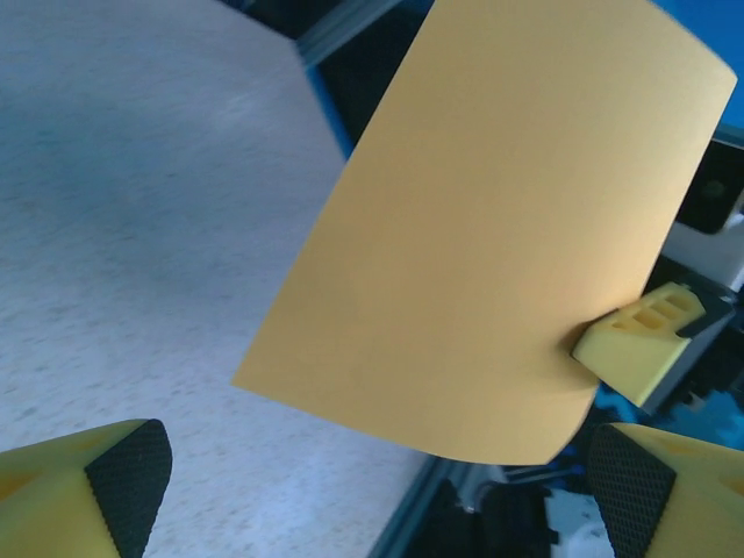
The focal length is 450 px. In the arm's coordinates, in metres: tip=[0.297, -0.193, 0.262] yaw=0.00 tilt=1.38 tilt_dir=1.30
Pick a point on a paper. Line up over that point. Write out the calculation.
Paper: at (500, 212)
Spot straight below the gripper: left of the picture
Error right in the picture ≈ 0.016 m
Error up in the picture ≈ 0.069 m
Picture right, in the arm's axes = (cos(yaw), sin(yaw)) = (cos(0.00), sin(0.00)) = (1.000, 0.000)
Picture up, in the arm's axes = (-sin(yaw), cos(yaw)) = (0.000, 1.000)
Move = error right × picture right + error up × picture up = 0.016 × (1.000, 0.000) + 0.069 × (0.000, 1.000) = (0.016, 0.069) m
New position = tip + move = (0.297, -0.193) + (0.016, 0.069) = (0.313, -0.124) m
Length of the move = √(0.016² + 0.069²) = 0.071 m
Lined up already (within 0.02 m)? 0.071 ≥ 0.02, so no
